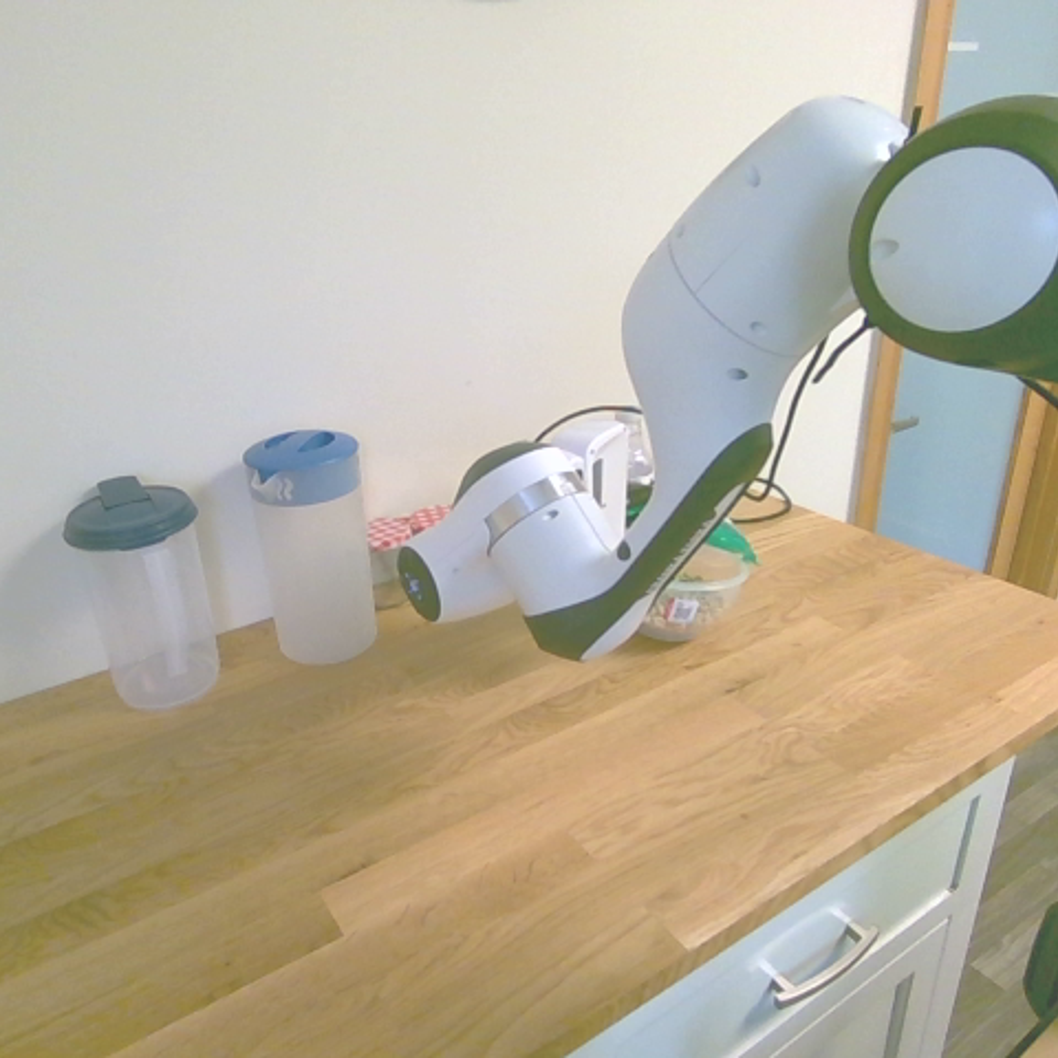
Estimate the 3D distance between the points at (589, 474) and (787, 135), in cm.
39.6
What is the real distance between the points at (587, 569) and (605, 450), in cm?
20.7
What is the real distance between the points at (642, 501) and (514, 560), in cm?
26.9
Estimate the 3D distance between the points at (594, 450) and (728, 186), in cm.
35.6
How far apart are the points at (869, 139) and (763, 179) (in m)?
0.049
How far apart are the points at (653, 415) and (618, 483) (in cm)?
31.1
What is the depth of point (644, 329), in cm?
51.5
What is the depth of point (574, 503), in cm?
66.7
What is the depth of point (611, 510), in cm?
84.9
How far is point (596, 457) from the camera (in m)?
0.809
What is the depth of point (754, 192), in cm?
44.2
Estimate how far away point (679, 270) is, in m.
0.483
